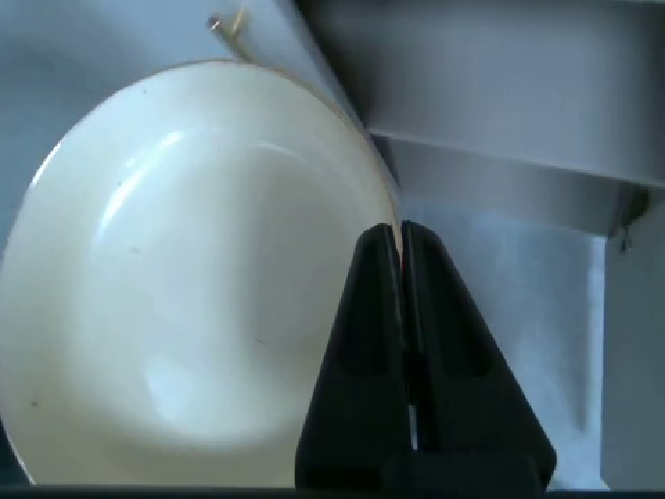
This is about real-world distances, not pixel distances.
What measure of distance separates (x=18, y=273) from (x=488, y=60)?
0.58 metres

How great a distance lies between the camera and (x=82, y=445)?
0.15 meters

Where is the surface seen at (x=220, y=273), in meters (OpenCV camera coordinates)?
(-0.041, 0.009, 0.171)

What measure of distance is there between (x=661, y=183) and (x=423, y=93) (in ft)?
1.00

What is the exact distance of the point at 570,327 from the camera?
0.84 metres

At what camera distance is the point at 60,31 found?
0.50m

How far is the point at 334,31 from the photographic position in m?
0.65

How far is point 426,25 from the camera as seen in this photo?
61.5 centimetres

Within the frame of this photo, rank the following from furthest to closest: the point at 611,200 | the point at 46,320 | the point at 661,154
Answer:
the point at 611,200 > the point at 661,154 > the point at 46,320

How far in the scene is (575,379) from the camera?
824 mm

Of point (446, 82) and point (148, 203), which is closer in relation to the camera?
point (148, 203)

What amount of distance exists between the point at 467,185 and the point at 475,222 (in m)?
0.13

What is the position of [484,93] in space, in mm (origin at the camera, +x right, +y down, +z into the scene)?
(197, -202, 569)

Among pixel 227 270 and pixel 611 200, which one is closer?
pixel 227 270

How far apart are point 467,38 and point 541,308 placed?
0.54 metres

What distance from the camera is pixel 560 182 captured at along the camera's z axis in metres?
0.77

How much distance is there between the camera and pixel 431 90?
0.59 meters
